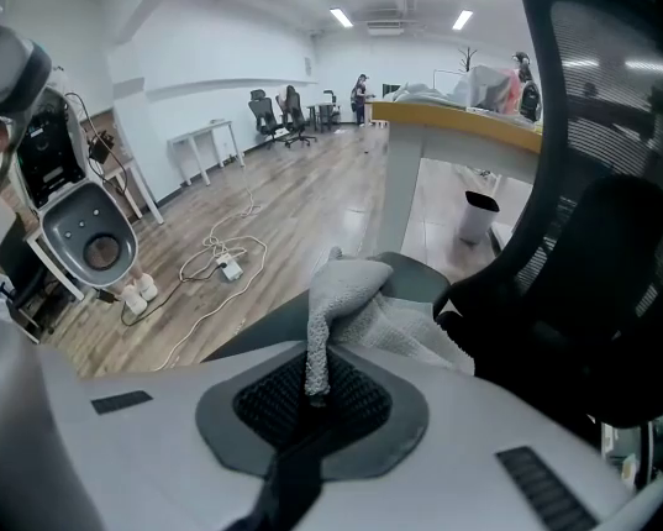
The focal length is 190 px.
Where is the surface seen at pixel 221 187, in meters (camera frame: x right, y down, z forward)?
(-1.371, -0.966, 1.972)

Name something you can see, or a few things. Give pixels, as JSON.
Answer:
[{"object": "office chair", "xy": [615, 240]}]

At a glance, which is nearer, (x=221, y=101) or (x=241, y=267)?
(x=241, y=267)

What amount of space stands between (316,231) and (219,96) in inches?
122.11

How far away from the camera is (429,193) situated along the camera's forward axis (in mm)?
1561

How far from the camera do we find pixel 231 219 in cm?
142.7

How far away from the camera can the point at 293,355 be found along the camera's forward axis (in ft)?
0.291

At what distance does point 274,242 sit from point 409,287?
114.0 cm

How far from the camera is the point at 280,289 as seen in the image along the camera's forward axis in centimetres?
92.5

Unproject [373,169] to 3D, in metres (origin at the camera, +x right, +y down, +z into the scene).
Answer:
(0.513, -1.132, 2.025)

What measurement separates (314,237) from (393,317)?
1.104 meters

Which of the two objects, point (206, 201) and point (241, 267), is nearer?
point (241, 267)

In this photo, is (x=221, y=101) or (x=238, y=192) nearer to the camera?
(x=238, y=192)

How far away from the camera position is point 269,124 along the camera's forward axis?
2.858 metres

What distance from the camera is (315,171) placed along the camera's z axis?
208.2 centimetres

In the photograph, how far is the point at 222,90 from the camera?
6.559 feet

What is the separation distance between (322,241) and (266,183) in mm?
1279

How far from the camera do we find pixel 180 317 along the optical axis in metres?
0.803
